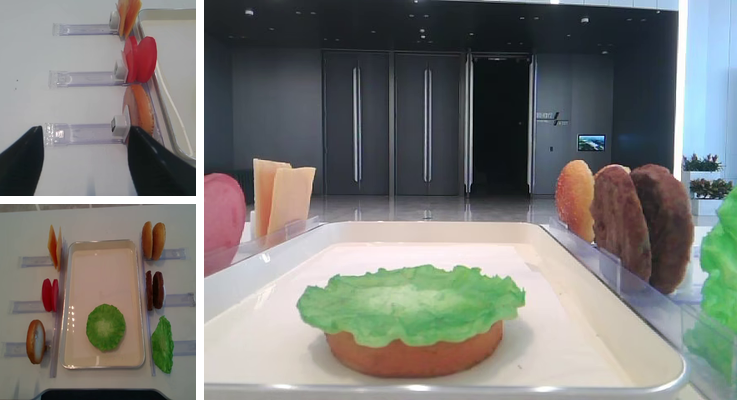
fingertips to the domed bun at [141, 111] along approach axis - 11.8 cm
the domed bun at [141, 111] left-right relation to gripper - right
